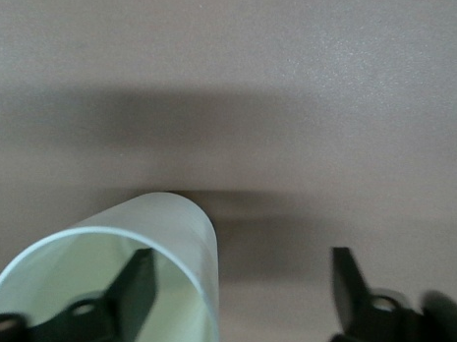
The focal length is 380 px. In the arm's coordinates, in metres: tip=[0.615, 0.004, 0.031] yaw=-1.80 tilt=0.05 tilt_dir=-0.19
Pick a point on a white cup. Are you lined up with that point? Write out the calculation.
White cup: at (74, 262)
Spot straight below the gripper: (244, 231)
Error right in the picture ≈ -0.073 m
Error up in the picture ≈ -0.001 m
Picture right, in the arm's axes = (cos(yaw), sin(yaw)) = (cos(-1.80), sin(-1.80)) = (-0.227, -0.974)
Picture up, in the arm's axes = (-sin(yaw), cos(yaw)) = (0.974, -0.227)
Move = error right × picture right + error up × picture up = -0.073 × (-0.227, -0.974) + (-0.001) × (0.974, -0.227) = (0.016, 0.071) m
Goal = tip + move = (0.615, 0.004) + (0.016, 0.071) = (0.631, 0.075) m
Length of the move = √(0.016² + 0.071²) = 0.073 m
Lined up (within 0.02 m)? 0.073 ≥ 0.02, so no
